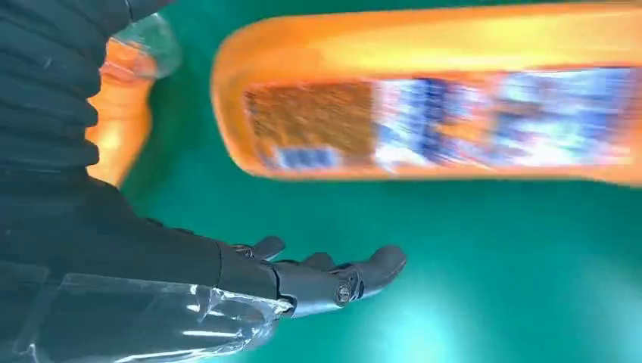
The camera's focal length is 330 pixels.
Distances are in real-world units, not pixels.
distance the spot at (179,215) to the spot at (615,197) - 0.39 m
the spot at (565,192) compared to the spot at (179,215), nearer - The spot at (565,192)
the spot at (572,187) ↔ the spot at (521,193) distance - 0.03 m
